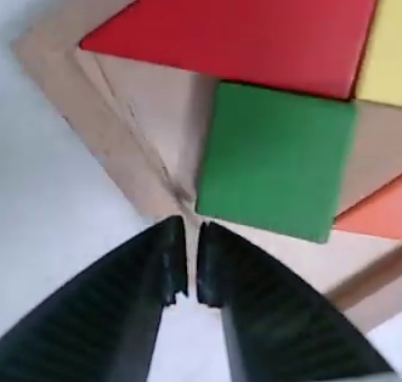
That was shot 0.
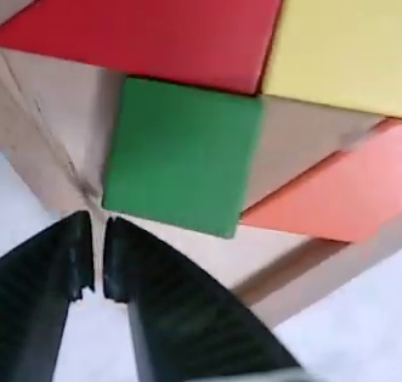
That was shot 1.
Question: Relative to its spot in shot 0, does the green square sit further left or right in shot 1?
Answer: left

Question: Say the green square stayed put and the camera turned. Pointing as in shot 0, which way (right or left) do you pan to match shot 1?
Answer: right

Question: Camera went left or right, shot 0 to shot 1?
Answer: right

